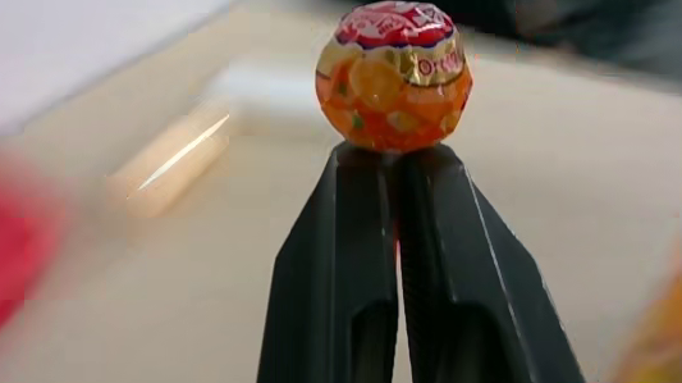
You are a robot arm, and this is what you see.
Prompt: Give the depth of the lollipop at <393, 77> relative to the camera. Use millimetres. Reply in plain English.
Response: The lollipop at <393, 77> lies at roughly 80 millimetres from the camera.

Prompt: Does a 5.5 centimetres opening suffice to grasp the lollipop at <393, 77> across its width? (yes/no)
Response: Yes.

